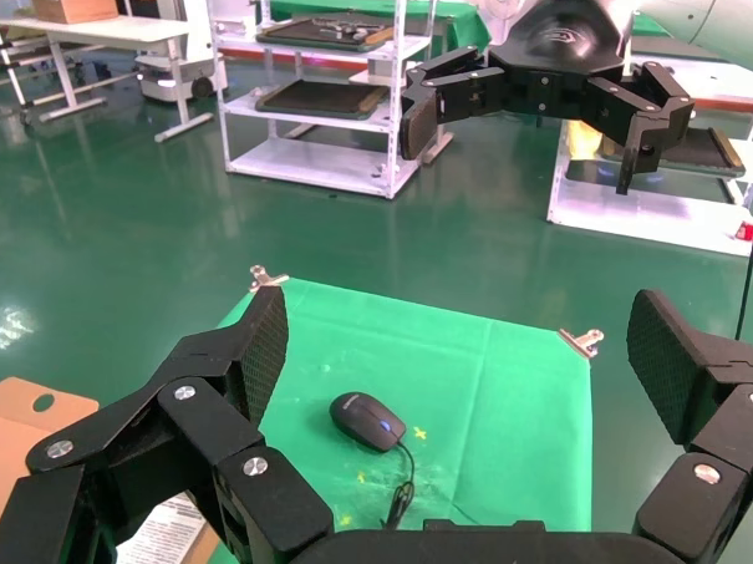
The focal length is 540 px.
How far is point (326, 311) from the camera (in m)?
0.865
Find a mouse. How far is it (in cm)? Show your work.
Position in the image: (362, 417)
Opposite edges: (334, 399), (399, 441)
Size in the image = √((399 - 334)² + (441 - 399)²) = 77 px
Actual size ≈ 9.5 cm
Distance = focal length · actual size / size in the image = 540 · 9.5 / 77 = 66.6 cm
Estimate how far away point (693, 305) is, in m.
2.042
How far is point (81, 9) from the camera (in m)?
3.039
